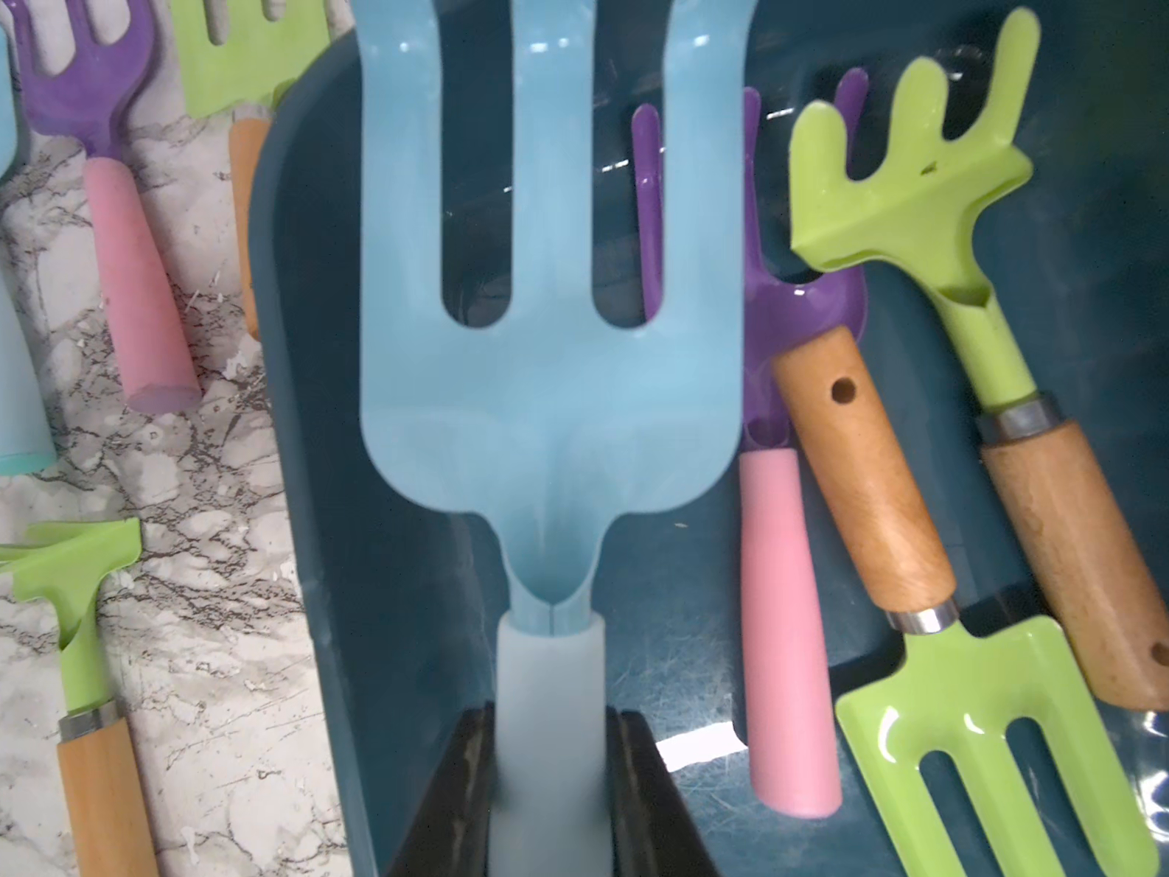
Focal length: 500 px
the wooden handle located at x=821, y=373 estimated length (m):
0.082
nearer to lens (the wooden handle located at x=821, y=373 / the pink handle located at x=143, y=318):
wooden handle
the wooden handle located at x=821, y=373 → the light blue hand rake located at x=5, y=421 length (m):
0.316
depth reading for the light blue hand rake located at x=5, y=421 (m):
0.210
